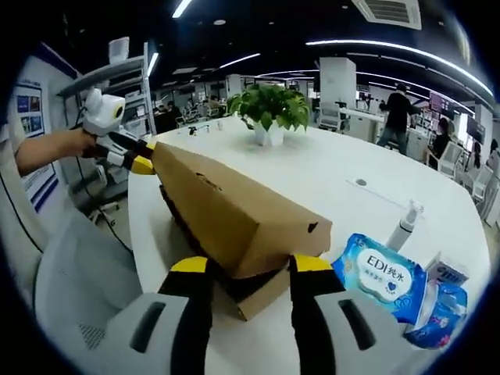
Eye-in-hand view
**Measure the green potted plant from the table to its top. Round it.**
26 centimetres

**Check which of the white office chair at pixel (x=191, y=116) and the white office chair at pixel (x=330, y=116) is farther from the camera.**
the white office chair at pixel (x=191, y=116)

